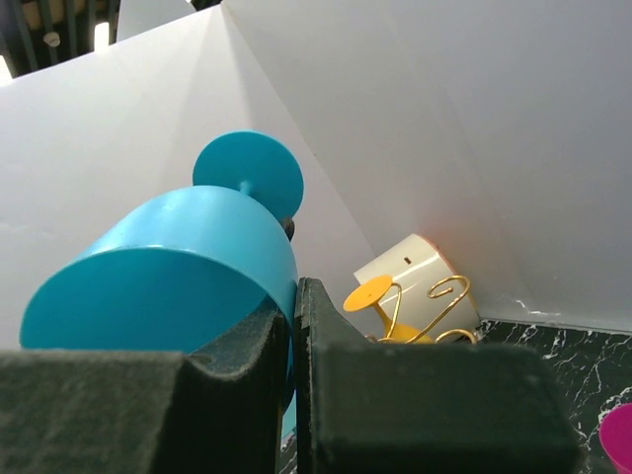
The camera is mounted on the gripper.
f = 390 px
**Which would the camera see as farther away: the surface at <449, 443> or the surface at <352, 82>?**
The surface at <352, 82>.

**Can you tell me which is farther away, the surface at <102, 125> or the surface at <364, 200>?**
The surface at <364, 200>.

**Say the depth of the surface at <128, 74>. (Unit: centimeters)**
81.8 centimetres.

**Depth check: is the surface at <434, 95> in front of the surface at <64, 16> from the camera's point of view? True or false?**
True.

